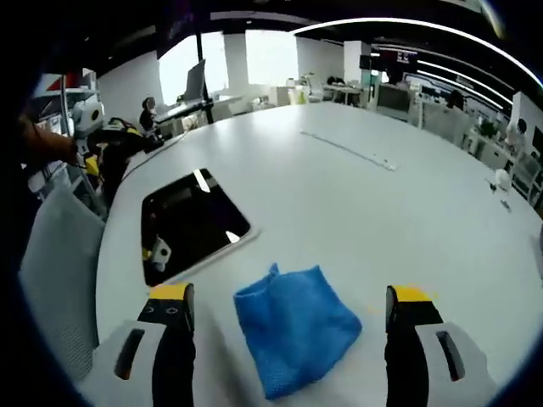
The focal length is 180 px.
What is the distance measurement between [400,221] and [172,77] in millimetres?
4874

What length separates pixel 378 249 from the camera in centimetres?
18.1

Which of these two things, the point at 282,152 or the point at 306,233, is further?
the point at 282,152

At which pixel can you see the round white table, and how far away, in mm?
(356, 203), 243 mm

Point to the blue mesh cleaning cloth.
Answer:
(293,326)

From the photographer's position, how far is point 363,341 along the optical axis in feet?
0.361

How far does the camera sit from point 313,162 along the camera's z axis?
344mm

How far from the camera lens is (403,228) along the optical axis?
0.654 feet

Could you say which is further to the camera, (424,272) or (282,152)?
(282,152)

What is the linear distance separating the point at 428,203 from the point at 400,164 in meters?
0.137

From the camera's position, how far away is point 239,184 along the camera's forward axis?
30.1cm

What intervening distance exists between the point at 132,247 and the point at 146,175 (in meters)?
0.278

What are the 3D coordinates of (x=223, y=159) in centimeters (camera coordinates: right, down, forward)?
(-13.6, -11.1, 38.8)

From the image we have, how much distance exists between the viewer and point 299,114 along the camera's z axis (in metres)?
0.714

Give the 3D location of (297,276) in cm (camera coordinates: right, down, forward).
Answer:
(1.3, 6.0, 14.7)

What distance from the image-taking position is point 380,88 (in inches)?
51.80

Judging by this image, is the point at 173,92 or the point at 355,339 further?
the point at 173,92

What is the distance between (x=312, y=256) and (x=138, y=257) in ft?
0.784

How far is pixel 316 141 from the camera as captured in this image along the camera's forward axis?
0.434 meters
